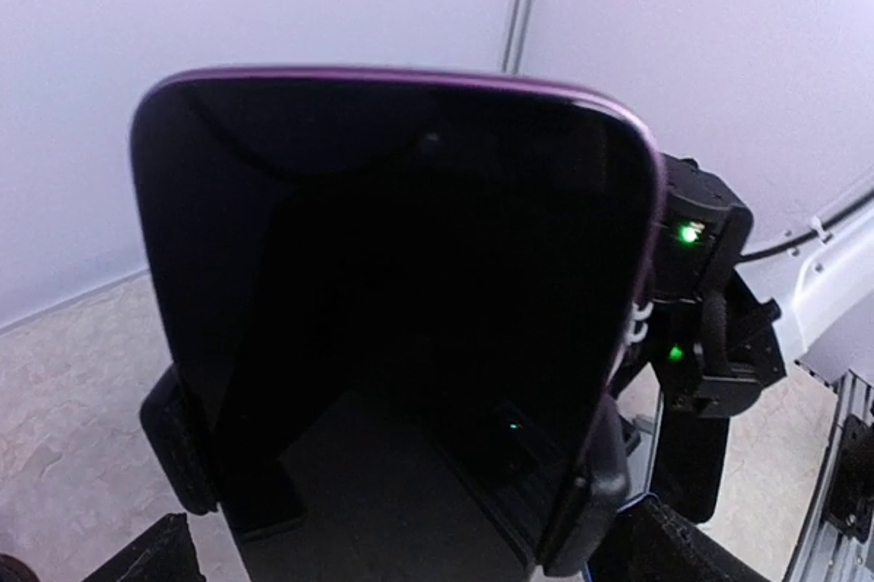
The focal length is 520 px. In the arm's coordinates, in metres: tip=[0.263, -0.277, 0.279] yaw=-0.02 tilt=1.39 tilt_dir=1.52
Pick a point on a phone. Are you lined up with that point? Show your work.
Phone: pixel (399, 258)
Where the gripper would land if lowered straight down: (403, 580)
Offset right in the picture ≈ -0.008 m
Offset up in the picture ≈ 0.014 m
Picture right, in the arm's axes = (cos(yaw), sin(yaw)) = (cos(-0.02), sin(-0.02)) = (1.000, -0.020)
Picture up, in the arm's axes = (-sin(yaw), cos(yaw)) = (0.020, 1.000)
Move = offset right · picture right + offset up · picture up = -0.008 · (1.000, -0.020) + 0.014 · (0.020, 1.000) = (-0.008, 0.014) m
Goal = tip + move = (0.263, -0.277) + (-0.008, 0.014) = (0.255, -0.263) m
Distance to move = √((-0.008)² + 0.014²) = 0.016 m
Lined up (within 0.02 m)? 0.016 < 0.02, so yes
